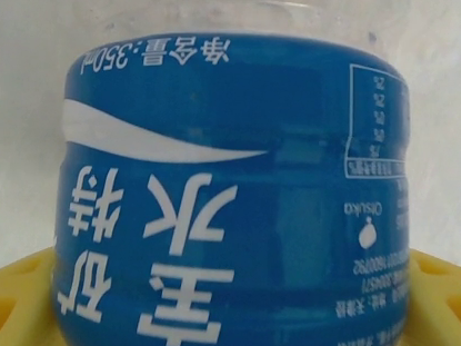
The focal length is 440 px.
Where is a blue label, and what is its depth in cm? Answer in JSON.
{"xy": [232, 206], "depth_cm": 6.2}
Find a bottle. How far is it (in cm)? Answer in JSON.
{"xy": [230, 241], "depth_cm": 6.1}
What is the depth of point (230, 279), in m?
0.061
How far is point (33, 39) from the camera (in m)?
0.133
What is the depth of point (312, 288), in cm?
6.2
